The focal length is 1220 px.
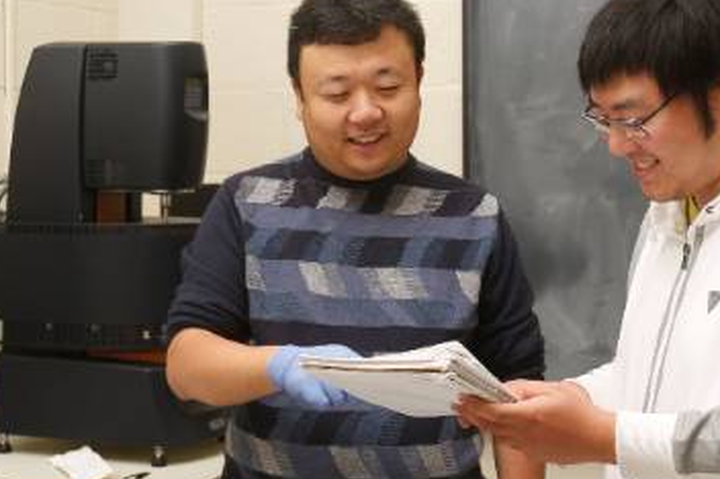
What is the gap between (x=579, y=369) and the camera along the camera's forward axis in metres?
2.69

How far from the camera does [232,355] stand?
1553mm

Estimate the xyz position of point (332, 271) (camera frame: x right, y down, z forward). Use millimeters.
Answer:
(-38, 43, 1650)

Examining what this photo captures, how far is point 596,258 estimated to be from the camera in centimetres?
266

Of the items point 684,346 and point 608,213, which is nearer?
point 684,346

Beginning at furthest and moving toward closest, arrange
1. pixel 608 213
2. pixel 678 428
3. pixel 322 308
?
pixel 608 213 > pixel 322 308 > pixel 678 428

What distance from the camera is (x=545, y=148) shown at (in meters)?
2.67

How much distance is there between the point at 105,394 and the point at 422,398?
3.05 ft

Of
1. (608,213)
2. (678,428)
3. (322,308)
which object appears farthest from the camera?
(608,213)

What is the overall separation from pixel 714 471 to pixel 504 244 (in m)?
0.57

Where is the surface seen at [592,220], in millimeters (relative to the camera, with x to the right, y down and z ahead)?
(499, -42, 2655)

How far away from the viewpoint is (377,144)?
1.63 meters

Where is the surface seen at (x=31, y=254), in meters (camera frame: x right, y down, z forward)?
(-0.59, 0.03, 2.18)

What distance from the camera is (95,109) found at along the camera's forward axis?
7.15ft

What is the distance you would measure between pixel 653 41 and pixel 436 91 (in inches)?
57.9

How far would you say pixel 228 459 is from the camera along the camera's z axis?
1.76 metres

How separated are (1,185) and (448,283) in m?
1.25

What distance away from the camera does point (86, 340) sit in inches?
84.5

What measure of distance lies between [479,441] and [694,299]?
0.48 m

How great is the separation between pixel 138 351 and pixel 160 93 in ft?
1.49

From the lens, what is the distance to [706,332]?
131 centimetres

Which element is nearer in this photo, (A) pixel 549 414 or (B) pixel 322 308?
(A) pixel 549 414
